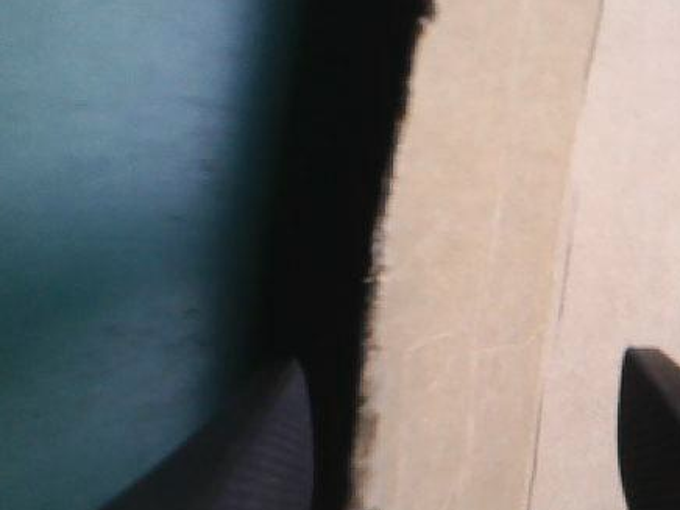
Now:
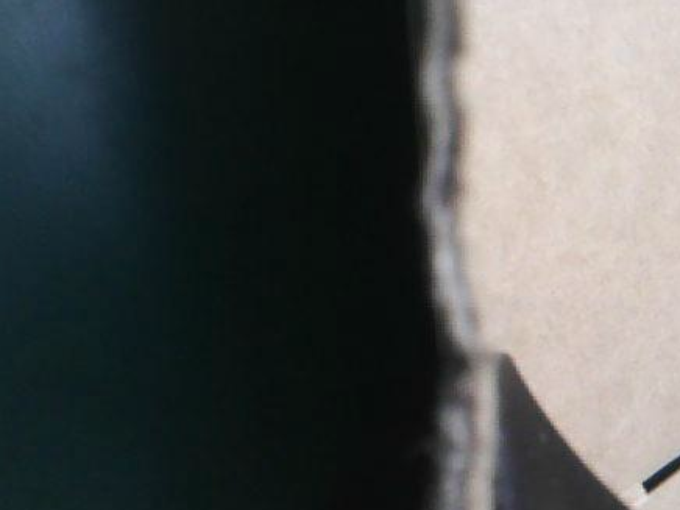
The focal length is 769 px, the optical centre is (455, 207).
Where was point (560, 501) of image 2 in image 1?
on the gripper
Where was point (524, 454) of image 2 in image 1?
on the gripper
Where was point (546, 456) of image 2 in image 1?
on the gripper
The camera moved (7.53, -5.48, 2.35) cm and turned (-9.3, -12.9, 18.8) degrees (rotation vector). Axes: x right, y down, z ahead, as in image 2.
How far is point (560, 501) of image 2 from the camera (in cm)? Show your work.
Match in image 1: it moves with the camera, so can't triangulate
Depth ≈ 7.6 cm
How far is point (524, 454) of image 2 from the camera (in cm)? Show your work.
Match in image 1: it moves with the camera, so can't triangulate
Depth ≈ 8.7 cm
